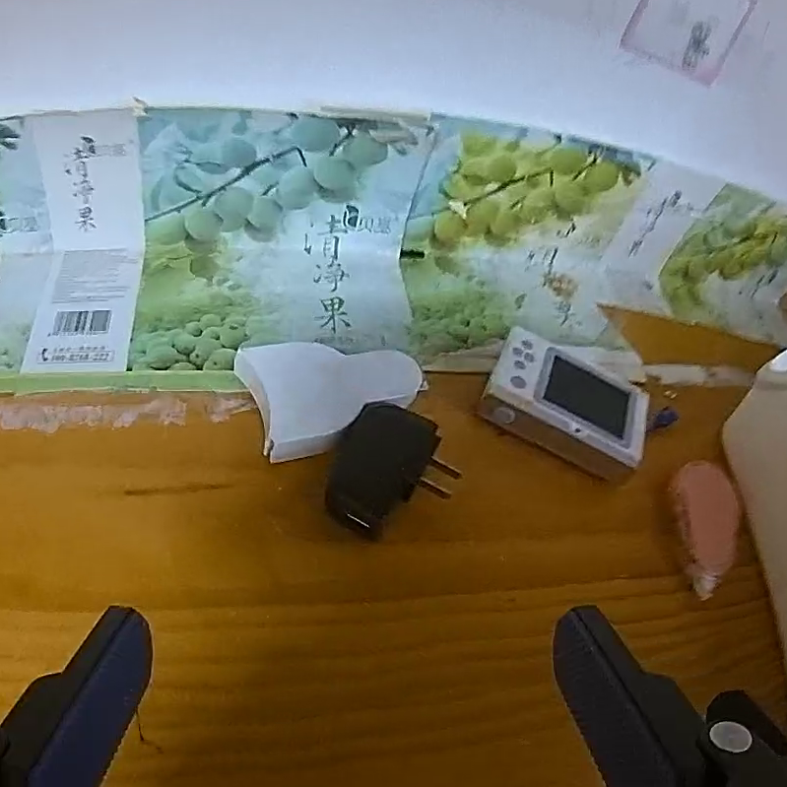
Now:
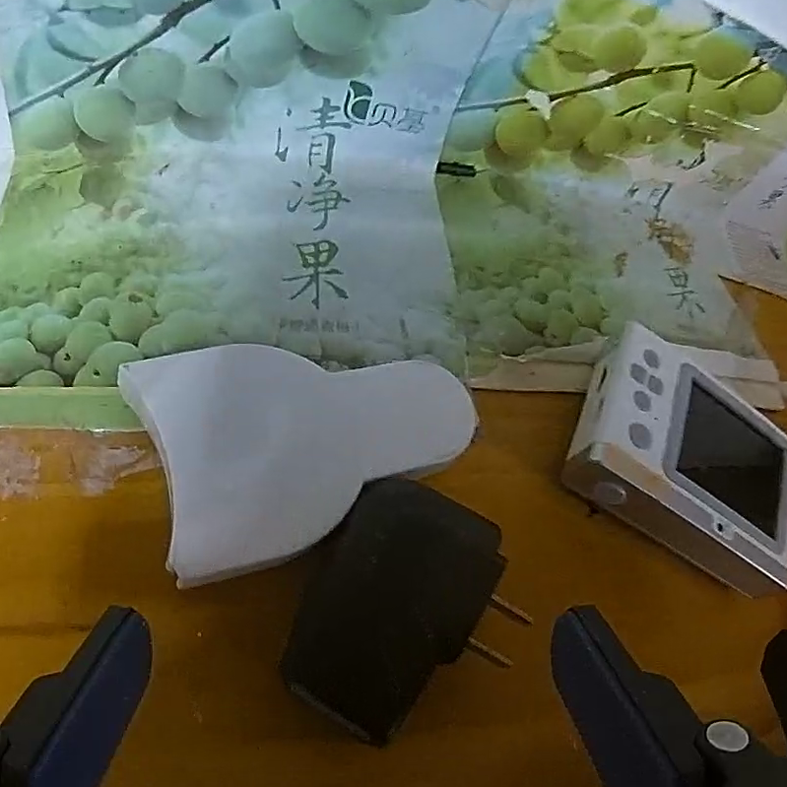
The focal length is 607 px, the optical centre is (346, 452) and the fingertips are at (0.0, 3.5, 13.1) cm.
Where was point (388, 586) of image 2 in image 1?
[378, 444]
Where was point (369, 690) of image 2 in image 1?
[370, 501]
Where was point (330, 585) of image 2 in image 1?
[349, 447]
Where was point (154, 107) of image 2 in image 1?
[233, 221]
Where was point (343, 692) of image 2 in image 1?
[358, 495]
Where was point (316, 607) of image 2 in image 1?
[342, 459]
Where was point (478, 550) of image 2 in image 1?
[424, 430]
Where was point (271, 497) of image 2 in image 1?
[317, 411]
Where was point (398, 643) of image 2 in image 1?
[382, 475]
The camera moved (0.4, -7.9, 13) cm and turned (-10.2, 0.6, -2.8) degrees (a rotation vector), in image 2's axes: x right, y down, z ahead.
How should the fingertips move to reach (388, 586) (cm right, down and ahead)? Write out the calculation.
In image 1: (378, 444)
Lens distortion: small
Without the rotation = (378, 444) rotated by (10.2, -0.6, 2.8) degrees = (375, 336)
Shift in y = 336 - 586 = -250 px
Pixels from centre = 336 - 452 = -116 px
Depth = (focal length * move down - pixels from centre * move ahead) / shift = (607 * (-7.9) - (-116) * 13) / (-250) = (-4795.3 - (-1508)) / (-250) = -3287.3 / (-250) = 13.1 cm
Right of the camera = (x - centre x) * depth / focal length = (388 - 346) * 13.1 / 607 = 0.9 cm
Down from the camera = (y - centre y) * depth / focal length = (586 - 452) * 13.1 / 607 = 2.9 cm
Offset = (right, down, depth) - fingertips = (0.9, 2.9, 13.1) - (0.0, 3.5, 13.1) = (0.9, -0.6, 0.0) cm
Between the fingers? yes
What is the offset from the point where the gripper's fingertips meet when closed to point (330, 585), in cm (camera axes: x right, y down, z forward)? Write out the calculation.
In image 1: (349, 447)
Lens distortion: small
Without the rotation = (349, 447) rotated by (10.2, -0.6, 2.8) degrees = (346, 338)
Shift in y = 338 - 585 = -247 px
Pixels from centre = 338 - 452 = -114 px
Depth = (focal length * move down - pixels from centre * move ahead) / shift = (607 * (-7.9) - (-114) * 13) / (-247) = (-4795.3 - (-1482)) / (-247) = -3313.3 / (-247) = 13.4 cm
Right of the camera = (x - centre x) * depth / focal length = (330 - 346) * 13.4 / 607 = -0.4 cm
Down from the camera = (y - centre y) * depth / focal length = (585 - 452) * 13.4 / 607 = 2.9 cm
Offset = (right, down, depth) - fingertips = (-0.4, 2.9, 13.4) - (0.0, 3.5, 13.1) = (-0.4, -0.6, 0.3) cm
Between the fingers? yes
